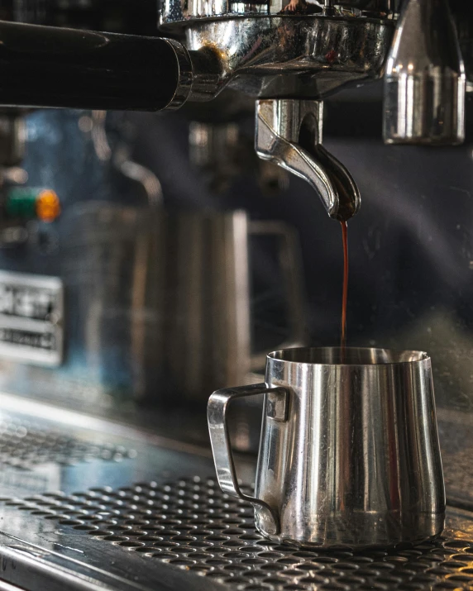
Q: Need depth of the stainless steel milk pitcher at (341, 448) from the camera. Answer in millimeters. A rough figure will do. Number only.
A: 556
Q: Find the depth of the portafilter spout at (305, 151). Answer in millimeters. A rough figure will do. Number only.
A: 587
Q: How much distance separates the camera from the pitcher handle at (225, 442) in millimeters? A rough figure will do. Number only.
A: 563
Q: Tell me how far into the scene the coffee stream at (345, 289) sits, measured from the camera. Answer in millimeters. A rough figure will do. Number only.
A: 595
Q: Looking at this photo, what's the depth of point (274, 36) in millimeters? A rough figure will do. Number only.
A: 569
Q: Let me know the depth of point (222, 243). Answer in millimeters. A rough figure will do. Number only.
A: 798
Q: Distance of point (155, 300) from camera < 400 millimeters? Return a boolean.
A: False
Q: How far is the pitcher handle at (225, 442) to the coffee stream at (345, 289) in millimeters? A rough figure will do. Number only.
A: 81
